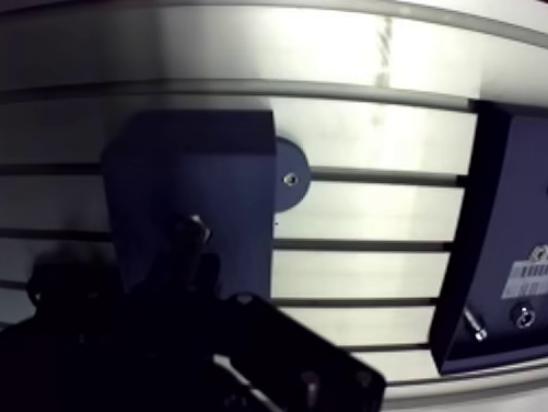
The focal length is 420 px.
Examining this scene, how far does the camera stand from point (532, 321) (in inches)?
11.47

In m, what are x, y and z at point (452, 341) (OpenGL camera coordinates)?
(0.131, -0.098, -0.277)

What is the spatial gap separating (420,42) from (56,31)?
0.204 meters

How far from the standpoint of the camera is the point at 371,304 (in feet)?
0.984

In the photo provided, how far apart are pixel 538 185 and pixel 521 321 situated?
0.121m

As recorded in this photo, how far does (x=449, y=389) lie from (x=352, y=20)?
1.114 feet

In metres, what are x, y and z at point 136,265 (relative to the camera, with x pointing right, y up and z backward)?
(-0.065, -0.028, -0.190)

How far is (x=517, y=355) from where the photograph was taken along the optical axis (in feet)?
0.967

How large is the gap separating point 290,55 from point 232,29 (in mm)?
34

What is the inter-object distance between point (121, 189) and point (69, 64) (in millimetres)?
98

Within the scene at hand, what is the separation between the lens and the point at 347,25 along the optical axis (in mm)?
206

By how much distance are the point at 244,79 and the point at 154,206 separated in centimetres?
8.8

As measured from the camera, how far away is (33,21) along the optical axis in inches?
7.68

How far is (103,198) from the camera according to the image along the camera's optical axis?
252mm

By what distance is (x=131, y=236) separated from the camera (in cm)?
18.2

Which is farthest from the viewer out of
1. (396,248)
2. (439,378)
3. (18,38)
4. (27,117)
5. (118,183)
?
(439,378)

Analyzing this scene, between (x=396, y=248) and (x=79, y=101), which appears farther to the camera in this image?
(x=396, y=248)

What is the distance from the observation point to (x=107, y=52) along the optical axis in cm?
20.8

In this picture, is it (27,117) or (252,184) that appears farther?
(27,117)

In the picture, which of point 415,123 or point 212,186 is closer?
point 212,186

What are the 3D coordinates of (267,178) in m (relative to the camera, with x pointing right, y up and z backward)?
(-0.003, 0.011, -0.171)

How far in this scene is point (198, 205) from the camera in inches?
6.94

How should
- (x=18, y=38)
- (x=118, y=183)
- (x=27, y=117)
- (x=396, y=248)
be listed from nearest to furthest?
1. (x=118, y=183)
2. (x=18, y=38)
3. (x=27, y=117)
4. (x=396, y=248)
